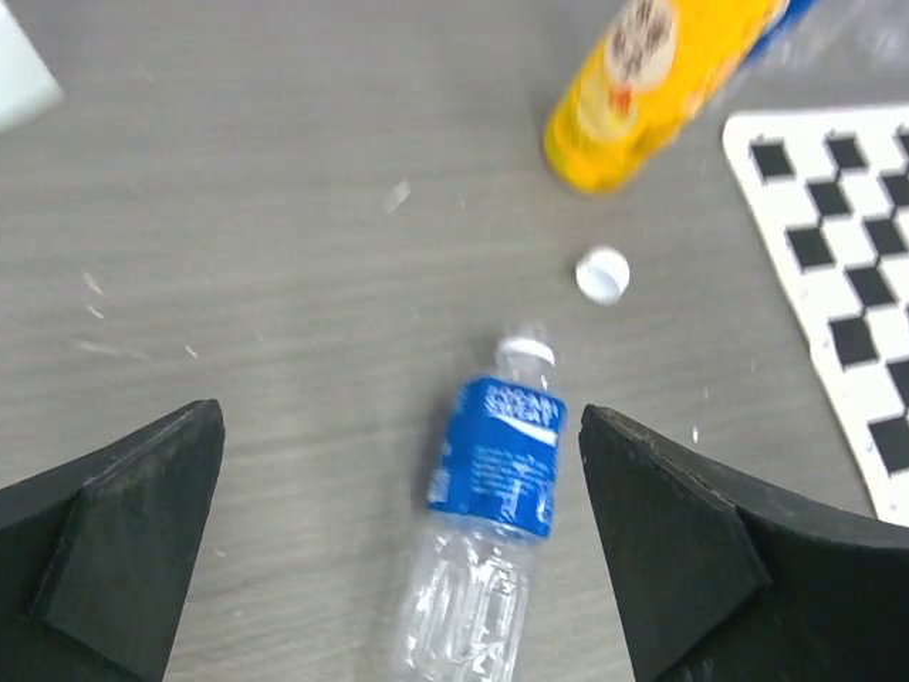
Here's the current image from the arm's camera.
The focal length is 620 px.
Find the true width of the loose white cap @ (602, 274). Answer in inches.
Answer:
1.4 in.
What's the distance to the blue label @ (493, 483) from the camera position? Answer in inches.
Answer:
11.5 in.
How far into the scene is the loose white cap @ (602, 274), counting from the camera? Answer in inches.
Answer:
15.8 in.
